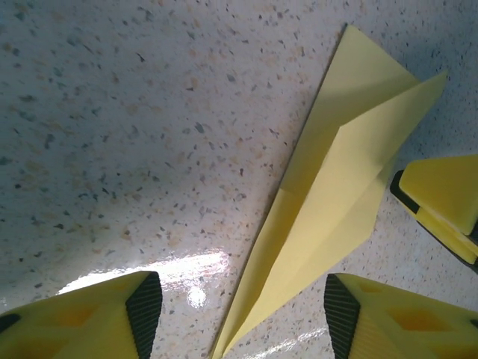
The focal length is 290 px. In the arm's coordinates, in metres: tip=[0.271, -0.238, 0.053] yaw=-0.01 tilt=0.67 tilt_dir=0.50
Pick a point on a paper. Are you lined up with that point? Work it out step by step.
Paper: at (340, 131)
Going straight down, the gripper lands at: (188, 243)
Gap right in the image ≈ 0.067 m
Gap up in the image ≈ 0.049 m
Image right, in the arm's axes = (cos(yaw), sin(yaw)) = (cos(-0.01), sin(-0.01)) = (1.000, -0.010)
Image up, in the arm's axes = (-sin(yaw), cos(yaw)) = (0.010, 1.000)
Move = gap right × image right + gap up × image up = 0.067 × (1.000, -0.010) + 0.049 × (0.010, 1.000) = (0.067, 0.048) m
New position = tip + move = (0.271, -0.238) + (0.067, 0.048) = (0.338, -0.190) m
Distance to move = √(0.067² + 0.048²) = 0.082 m
Lined up (within 0.02 m)? 0.082 ≥ 0.02, so no
